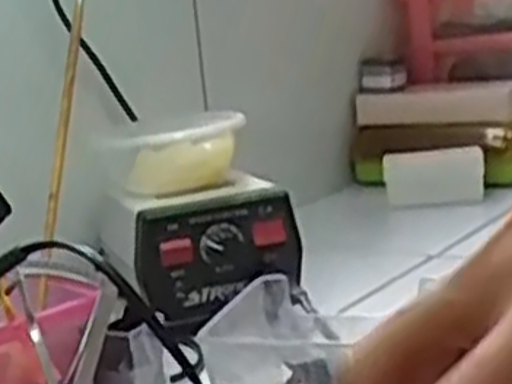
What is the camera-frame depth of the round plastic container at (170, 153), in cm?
71.7
